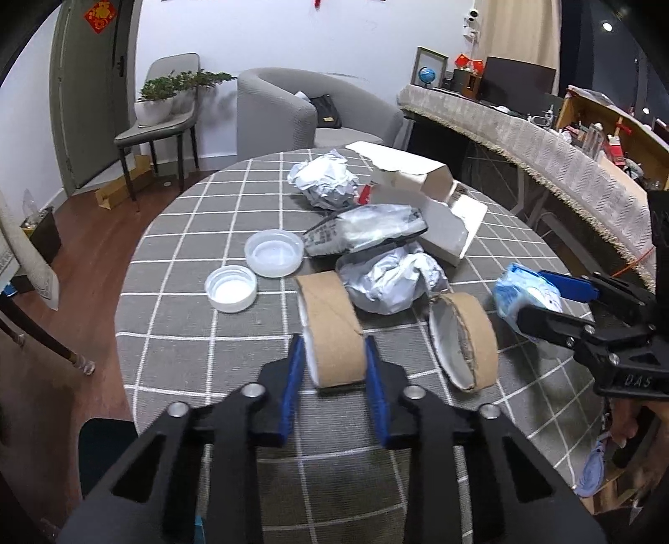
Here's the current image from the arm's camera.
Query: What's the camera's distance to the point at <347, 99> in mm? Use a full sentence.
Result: The scene depth at the point at <347, 99> is 1136 mm.
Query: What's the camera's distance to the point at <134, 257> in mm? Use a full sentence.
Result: The scene depth at the point at <134, 257> is 155 mm.
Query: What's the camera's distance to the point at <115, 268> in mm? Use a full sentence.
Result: The scene depth at the point at <115, 268> is 770 mm.
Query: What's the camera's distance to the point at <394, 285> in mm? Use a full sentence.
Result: The scene depth at the point at <394, 285> is 124 mm.
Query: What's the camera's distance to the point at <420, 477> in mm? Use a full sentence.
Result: The scene depth at the point at <420, 477> is 44 mm.
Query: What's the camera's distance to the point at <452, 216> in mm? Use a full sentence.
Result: The scene depth at the point at <452, 216> is 142 mm.
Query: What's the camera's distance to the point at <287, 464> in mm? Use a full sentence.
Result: Looking through the camera, the point at <287, 464> is about 86 mm away.
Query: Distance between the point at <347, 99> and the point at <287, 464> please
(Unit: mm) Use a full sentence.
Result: The 3D distance between the point at <347, 99> and the point at <287, 464> comes to 1474 mm.
